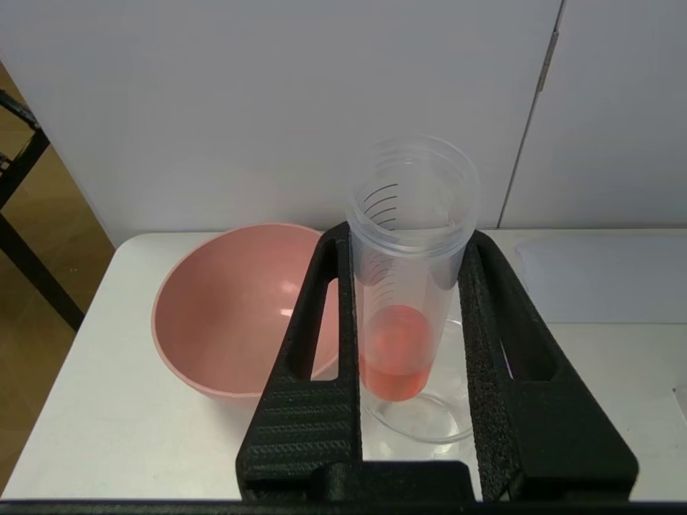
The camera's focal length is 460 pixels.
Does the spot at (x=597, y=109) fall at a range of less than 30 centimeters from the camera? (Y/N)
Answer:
N.
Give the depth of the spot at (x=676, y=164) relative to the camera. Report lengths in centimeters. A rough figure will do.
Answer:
40 centimeters.
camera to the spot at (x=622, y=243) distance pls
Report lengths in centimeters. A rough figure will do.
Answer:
44 centimeters.
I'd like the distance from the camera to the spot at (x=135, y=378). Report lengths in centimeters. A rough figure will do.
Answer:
38 centimeters.
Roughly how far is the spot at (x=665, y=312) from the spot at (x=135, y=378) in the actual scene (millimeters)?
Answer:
453 millimeters.
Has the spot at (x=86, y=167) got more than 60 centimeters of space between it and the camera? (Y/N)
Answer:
N.
